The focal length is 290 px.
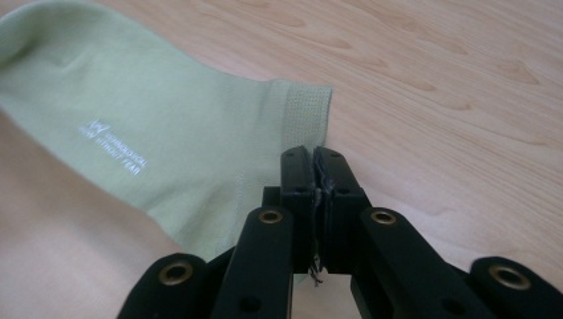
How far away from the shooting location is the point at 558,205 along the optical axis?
222 millimetres

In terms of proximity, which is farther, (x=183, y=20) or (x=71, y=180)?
(x=183, y=20)

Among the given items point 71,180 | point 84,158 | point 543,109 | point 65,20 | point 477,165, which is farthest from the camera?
point 543,109

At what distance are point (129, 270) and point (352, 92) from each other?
0.217 metres

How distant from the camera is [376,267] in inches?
2.41

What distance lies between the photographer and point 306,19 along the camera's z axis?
28.0cm

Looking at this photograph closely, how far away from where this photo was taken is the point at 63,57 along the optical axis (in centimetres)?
12.4

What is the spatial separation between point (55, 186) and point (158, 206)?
0.521ft

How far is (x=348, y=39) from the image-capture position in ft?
0.899

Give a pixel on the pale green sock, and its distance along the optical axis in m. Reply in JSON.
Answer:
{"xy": [153, 153], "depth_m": 0.105}

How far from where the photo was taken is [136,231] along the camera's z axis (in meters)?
0.196

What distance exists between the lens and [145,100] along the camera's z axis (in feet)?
0.389

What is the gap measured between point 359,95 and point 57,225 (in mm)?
248

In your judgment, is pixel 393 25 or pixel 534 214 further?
pixel 393 25

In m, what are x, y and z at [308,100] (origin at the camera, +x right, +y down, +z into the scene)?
(0.010, -0.021, 0.105)

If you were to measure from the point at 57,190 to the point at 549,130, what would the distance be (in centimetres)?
39.7

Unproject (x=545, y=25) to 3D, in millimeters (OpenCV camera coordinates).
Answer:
(272, -137, 296)

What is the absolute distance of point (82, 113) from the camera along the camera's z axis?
0.380 feet
